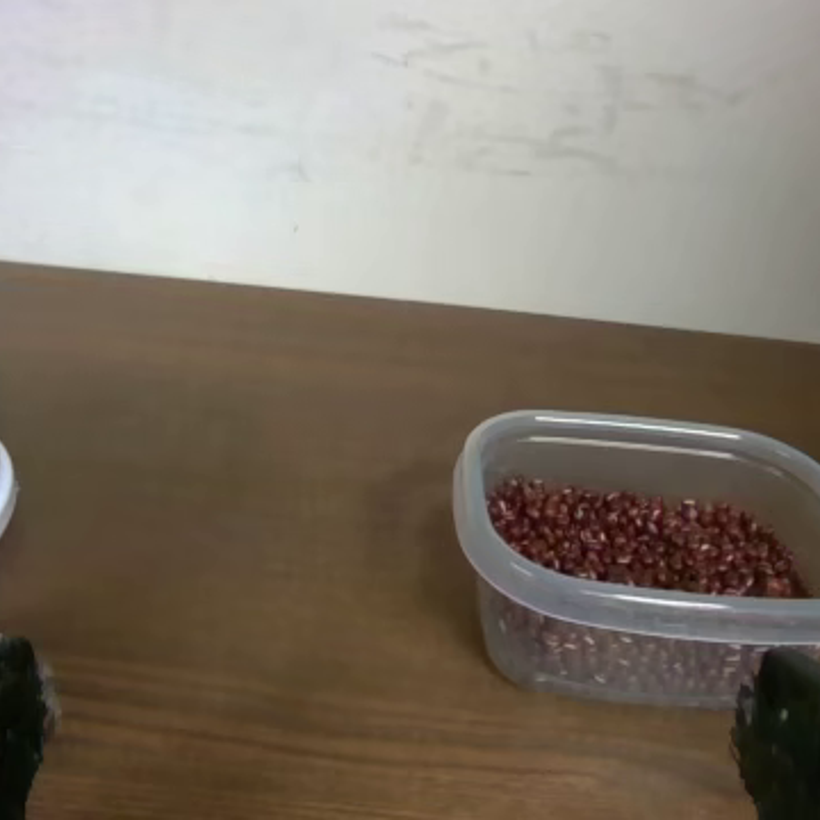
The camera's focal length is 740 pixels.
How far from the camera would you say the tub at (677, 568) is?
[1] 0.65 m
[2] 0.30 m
[2] 0.30 m
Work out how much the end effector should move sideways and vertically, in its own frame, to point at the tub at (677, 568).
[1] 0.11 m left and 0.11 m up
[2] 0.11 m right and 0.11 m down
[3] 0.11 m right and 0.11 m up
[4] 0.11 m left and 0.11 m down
[2] 0.11 m right and 0.11 m down
